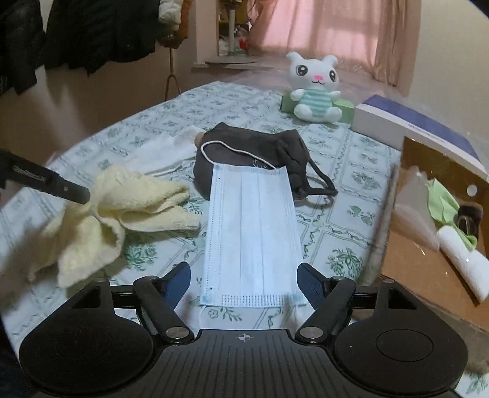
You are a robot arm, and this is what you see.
Would the cardboard box at (423, 270) sit on the right once the photo is rotated through 180 degrees? No
Using a camera frame where z increases straight out from the lens, is the z value of the white bunny plush larger than that of the dark grey pouch? Yes
If fog creeps into the image from the bottom edge, which of the light blue face mask or the dark grey pouch is swallowed first? The light blue face mask
